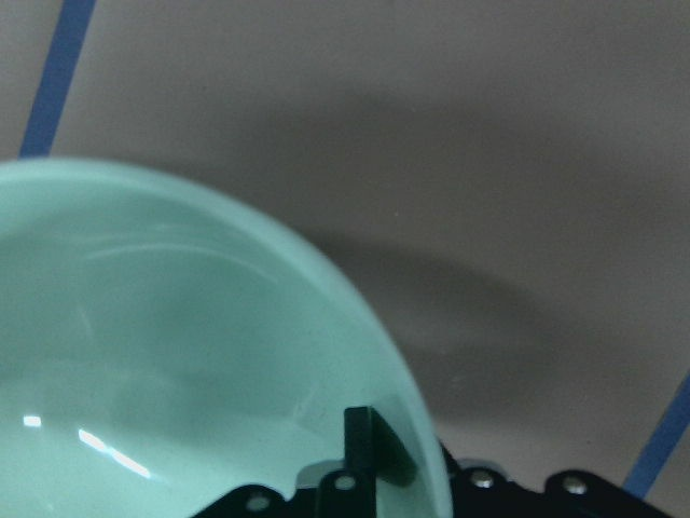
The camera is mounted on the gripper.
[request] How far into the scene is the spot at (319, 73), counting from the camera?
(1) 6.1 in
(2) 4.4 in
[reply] (1)
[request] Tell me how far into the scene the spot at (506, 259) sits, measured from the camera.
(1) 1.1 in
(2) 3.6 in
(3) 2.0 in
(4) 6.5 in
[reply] (4)
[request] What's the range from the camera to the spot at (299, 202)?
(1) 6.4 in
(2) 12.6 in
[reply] (1)
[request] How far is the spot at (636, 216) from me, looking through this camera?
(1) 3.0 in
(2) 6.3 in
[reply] (2)
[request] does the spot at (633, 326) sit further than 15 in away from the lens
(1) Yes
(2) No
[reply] (2)
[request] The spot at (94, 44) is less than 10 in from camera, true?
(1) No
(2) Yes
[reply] (2)
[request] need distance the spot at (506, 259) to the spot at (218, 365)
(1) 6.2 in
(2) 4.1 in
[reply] (2)
